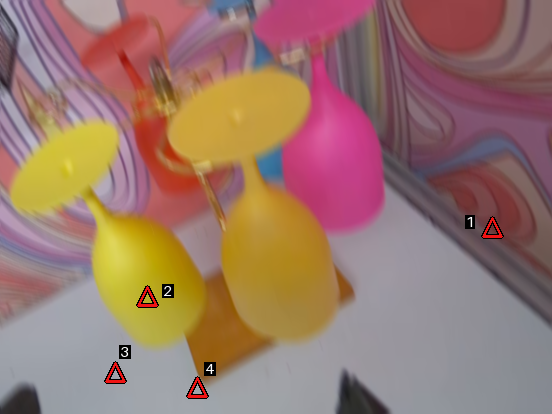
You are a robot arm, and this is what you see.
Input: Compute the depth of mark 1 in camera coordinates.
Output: Mark 1 is at a depth of 56.1 centimeters.
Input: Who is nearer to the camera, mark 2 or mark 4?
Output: The nearer to the camera, of mark 2 and mark 4, is mark 2.
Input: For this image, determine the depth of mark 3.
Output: The z-distance from the camera to mark 3 is 48.3 centimeters.
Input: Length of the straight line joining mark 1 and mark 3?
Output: The real-world distance between mark 1 and mark 3 is approximately 53.5 centimeters.
